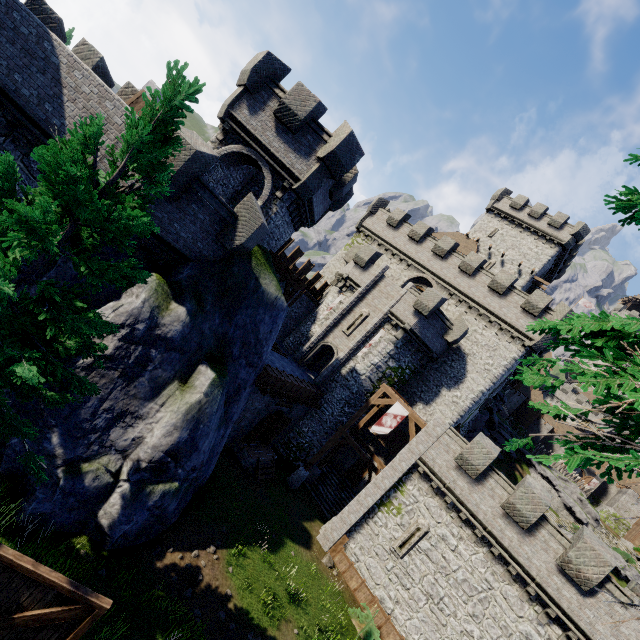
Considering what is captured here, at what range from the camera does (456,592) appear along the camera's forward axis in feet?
55.6

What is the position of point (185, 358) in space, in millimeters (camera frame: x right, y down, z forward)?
(-5123, 1466, 12188)

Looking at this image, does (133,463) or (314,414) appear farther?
(314,414)

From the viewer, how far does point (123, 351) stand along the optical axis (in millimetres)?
10703

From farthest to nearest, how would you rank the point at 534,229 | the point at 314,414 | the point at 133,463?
the point at 534,229 → the point at 314,414 → the point at 133,463

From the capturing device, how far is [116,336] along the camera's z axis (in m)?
10.6

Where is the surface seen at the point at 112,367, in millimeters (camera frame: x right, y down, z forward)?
(-6839, 1566, 10547)

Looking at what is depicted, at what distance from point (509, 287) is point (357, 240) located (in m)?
15.2

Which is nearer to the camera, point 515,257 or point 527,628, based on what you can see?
point 527,628

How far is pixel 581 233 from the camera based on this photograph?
36.9m

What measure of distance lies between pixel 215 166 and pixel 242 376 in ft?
34.1

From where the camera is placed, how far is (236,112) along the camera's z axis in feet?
49.6

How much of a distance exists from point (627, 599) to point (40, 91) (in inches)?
1231

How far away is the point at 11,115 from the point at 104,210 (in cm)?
951

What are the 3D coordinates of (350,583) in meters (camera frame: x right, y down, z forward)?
(1.79, 15.43, 18.73)

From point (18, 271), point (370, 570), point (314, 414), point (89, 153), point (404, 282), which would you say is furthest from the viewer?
point (404, 282)

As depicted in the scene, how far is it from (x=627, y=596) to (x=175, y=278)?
24.0 metres

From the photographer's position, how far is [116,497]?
34.9ft

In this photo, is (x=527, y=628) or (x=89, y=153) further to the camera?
(x=527, y=628)

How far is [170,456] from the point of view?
11.5m

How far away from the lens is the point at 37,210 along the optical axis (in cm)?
538

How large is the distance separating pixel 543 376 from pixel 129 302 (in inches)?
465

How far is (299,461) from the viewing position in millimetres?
25562
